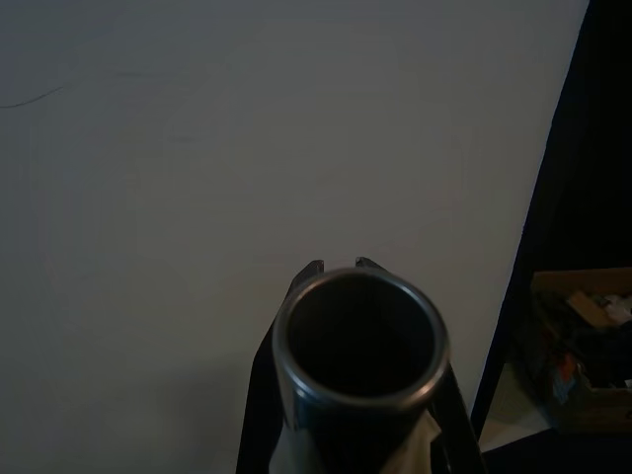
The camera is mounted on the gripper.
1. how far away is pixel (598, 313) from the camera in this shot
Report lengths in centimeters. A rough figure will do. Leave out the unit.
82
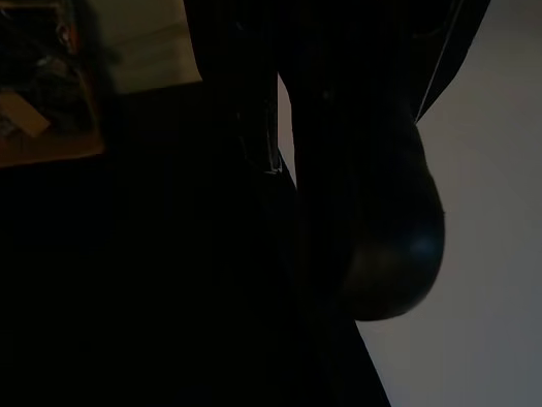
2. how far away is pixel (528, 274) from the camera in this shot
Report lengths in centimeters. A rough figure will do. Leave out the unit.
32
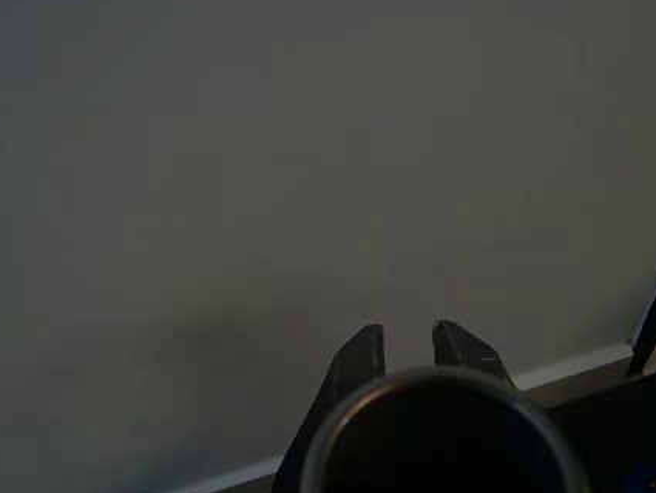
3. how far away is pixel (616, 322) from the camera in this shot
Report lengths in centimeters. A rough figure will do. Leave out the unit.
67
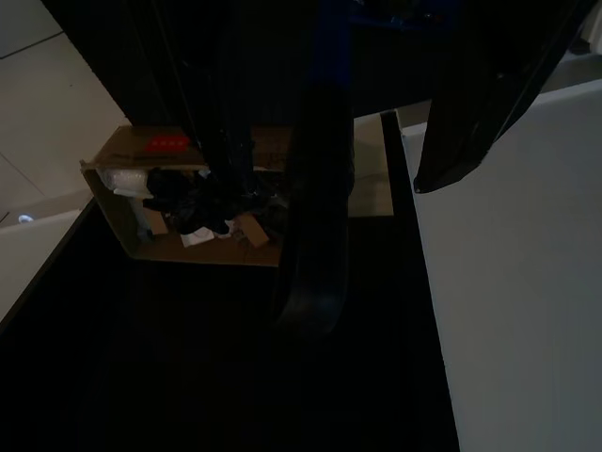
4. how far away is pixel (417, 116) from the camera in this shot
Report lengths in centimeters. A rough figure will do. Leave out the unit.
72
